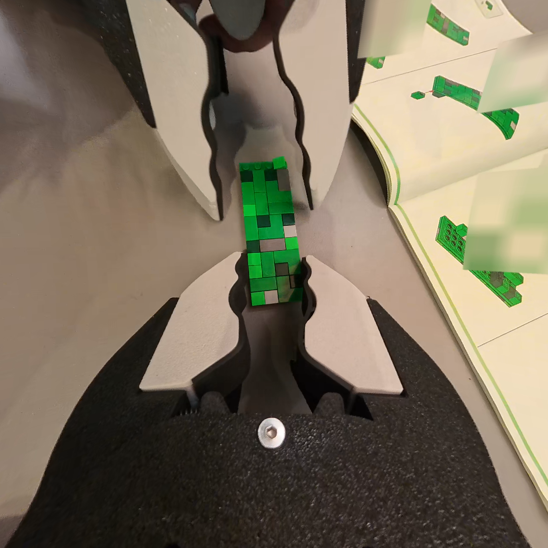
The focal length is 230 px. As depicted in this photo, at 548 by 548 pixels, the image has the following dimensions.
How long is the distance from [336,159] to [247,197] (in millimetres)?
57

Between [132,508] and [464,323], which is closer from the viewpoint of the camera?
[132,508]

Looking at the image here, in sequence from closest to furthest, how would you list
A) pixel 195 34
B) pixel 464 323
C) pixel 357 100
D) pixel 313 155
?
1. pixel 195 34
2. pixel 313 155
3. pixel 464 323
4. pixel 357 100

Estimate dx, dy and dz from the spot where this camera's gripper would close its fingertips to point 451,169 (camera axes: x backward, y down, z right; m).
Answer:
(-0.010, -0.060, 0.118)

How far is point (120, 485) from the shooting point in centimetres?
4.2

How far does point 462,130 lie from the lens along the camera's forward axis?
15.2cm

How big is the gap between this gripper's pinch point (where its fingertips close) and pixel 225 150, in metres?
0.085

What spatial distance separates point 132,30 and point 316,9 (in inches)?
2.69

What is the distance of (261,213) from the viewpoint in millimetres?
145

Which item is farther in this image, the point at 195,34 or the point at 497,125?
the point at 497,125

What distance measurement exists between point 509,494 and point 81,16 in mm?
426

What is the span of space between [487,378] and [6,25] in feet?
1.348

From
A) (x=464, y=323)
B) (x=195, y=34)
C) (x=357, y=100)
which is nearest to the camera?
(x=195, y=34)

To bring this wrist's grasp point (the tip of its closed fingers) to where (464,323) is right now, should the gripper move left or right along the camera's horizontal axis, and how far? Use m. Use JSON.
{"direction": "right", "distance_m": 0.118}

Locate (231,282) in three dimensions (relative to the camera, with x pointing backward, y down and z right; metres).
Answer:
(-0.101, 0.004, -0.019)

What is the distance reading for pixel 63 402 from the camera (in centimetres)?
12.6

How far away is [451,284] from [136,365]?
0.175 metres

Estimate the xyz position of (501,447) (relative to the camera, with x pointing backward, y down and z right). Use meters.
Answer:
(-0.131, 0.099, 0.130)

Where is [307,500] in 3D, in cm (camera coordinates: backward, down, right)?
(-4.1, 4.0, 0.6)

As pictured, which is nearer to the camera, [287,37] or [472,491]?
[472,491]

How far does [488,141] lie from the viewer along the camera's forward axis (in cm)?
15.1

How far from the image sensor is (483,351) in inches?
5.51

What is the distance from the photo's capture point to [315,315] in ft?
0.278

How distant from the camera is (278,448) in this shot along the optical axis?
0.047 m

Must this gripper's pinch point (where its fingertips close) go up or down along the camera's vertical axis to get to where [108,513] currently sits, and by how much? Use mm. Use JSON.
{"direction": "down", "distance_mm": 50}

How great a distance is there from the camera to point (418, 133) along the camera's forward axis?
0.152 meters

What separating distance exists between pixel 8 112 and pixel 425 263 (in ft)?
0.984
